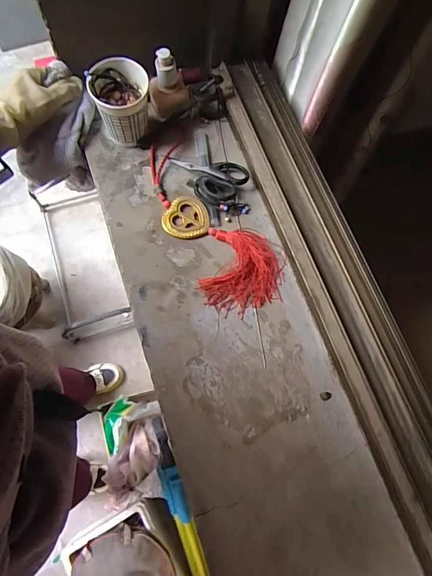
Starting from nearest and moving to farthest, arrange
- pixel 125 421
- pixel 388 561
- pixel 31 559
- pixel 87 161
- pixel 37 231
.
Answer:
pixel 388 561, pixel 31 559, pixel 87 161, pixel 125 421, pixel 37 231

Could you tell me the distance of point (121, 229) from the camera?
48.4 cm

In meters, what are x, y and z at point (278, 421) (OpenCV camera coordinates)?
(0.069, 0.147, 0.424)

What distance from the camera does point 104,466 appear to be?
1288 millimetres

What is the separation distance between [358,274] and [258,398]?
0.188 meters

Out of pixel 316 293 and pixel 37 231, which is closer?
pixel 316 293

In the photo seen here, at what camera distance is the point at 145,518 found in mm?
1136

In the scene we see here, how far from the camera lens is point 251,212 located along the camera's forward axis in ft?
1.654

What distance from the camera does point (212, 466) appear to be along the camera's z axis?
1.334 ft

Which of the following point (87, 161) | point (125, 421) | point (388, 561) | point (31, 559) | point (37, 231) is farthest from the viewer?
point (37, 231)

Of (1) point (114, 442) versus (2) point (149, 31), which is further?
(1) point (114, 442)

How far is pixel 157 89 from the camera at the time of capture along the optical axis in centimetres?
49.7

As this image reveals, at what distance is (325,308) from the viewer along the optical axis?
1.480ft

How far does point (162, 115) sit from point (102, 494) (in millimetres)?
1199

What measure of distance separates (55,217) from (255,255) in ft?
4.301

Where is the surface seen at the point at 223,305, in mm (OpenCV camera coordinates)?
(9, 21, 464)

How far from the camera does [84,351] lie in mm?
1437

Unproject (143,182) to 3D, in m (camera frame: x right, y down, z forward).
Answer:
(-0.095, -0.138, 0.506)

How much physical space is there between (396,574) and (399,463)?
10.7 cm

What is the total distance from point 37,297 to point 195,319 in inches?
39.47

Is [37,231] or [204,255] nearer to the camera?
[204,255]

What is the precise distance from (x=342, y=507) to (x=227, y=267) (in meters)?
0.287

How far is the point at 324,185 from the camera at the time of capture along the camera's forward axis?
1.652 ft
